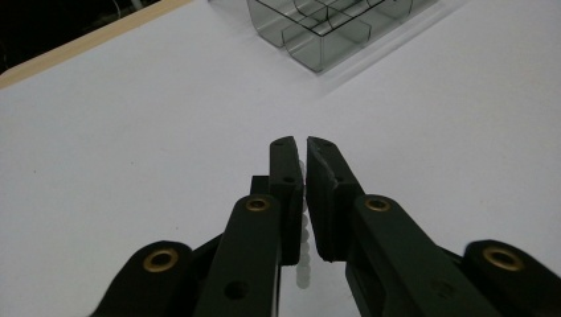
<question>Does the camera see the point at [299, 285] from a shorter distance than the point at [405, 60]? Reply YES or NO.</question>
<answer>YES.</answer>
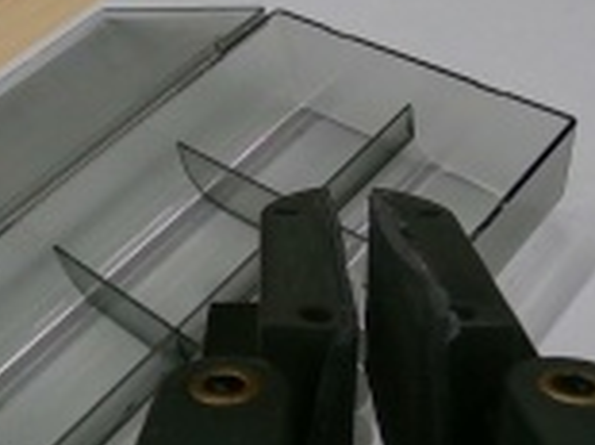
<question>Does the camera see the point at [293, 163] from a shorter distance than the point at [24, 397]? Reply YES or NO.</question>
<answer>NO.</answer>
